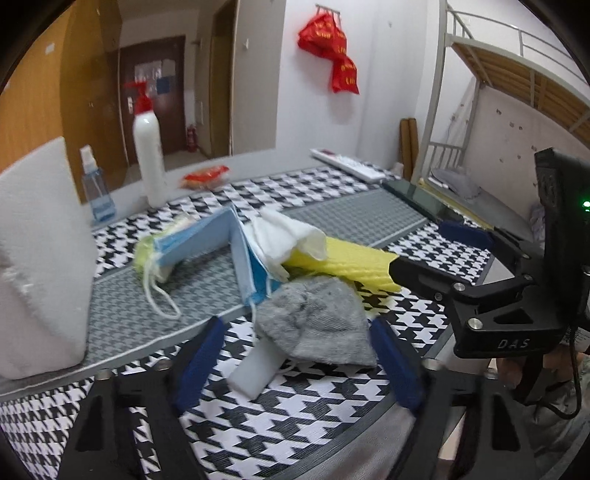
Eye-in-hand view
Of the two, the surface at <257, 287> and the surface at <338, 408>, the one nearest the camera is the surface at <338, 408>.
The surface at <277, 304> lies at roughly 12.7 cm from the camera.
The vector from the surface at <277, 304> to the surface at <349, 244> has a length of 12.1 cm.
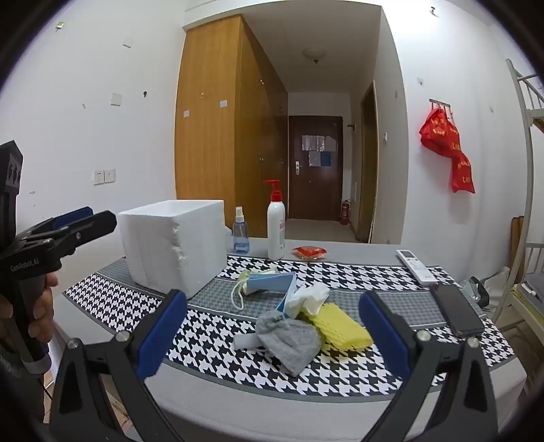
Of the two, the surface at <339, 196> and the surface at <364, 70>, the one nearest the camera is the surface at <364, 70>.
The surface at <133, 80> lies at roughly 94.9 cm from the camera.
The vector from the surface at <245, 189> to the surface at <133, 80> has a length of 137.1 cm.
